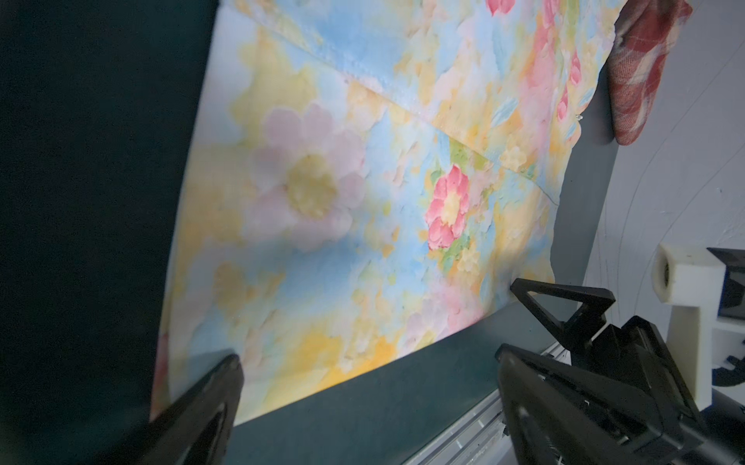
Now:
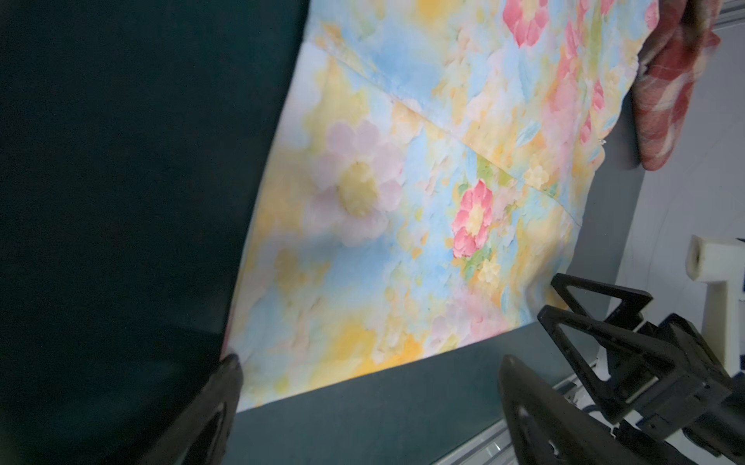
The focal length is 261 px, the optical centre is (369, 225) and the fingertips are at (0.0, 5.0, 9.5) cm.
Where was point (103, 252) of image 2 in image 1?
out of view
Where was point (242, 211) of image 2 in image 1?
[157, 226]
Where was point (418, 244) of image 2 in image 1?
[389, 240]
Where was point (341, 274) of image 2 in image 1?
[299, 283]
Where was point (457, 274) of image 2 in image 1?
[434, 267]
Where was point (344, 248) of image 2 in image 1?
[300, 254]
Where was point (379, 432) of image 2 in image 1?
[354, 438]
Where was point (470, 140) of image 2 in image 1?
[441, 122]
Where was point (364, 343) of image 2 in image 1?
[329, 352]
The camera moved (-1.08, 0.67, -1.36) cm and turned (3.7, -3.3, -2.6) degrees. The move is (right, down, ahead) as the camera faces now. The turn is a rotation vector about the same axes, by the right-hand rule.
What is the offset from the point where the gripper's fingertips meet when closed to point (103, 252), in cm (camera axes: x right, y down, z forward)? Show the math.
Match in image 1: out of view, so can't triangulate
Estimated depth: about 6.9 cm
Right of the camera = (x - centre x) * depth / focal length = (103 - 369) * 6.9 / 261 = -7.0 cm
Down from the camera = (y - centre y) * depth / focal length = (252 - 225) * 6.9 / 261 = 0.7 cm
From the fingertips = (right, down, depth) - fingertips = (-7.0, 0.7, 6.9) - (0.0, 5.0, 9.5) = (-7.0, -4.3, -2.6) cm
Would the fingertips close on that exact spot? no
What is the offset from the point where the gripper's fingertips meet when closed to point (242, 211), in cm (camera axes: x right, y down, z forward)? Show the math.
Match in image 1: (157, 226)
Lens distortion: small
Corrected for the turn = (157, 226) rotated by (-3.7, 3.3, 2.6) degrees = (180, 234)
Shift in x = 180 - 242 = -62 px
Pixels from centre = 180 - 369 = -189 px
Depth = (focal length * move right - pixels from centre * move ahead) / shift = (261 * (-1.08) - (-189) * (-1.36)) / (-62) = (-281.88 - 257.04) / (-62) = -538.92 / (-62) = 8.7 cm
Right of the camera = (x - centre x) * depth / focal length = (242 - 369) * 8.7 / 261 = -4.2 cm
Down from the camera = (y - centre y) * depth / focal length = (211 - 225) * 8.7 / 261 = -0.5 cm
From the fingertips = (right, down, depth) - fingertips = (-4.2, -0.5, 8.7) - (0.0, 5.0, 9.5) = (-4.2, -5.5, -0.8) cm
Would the fingertips close on that exact spot? no
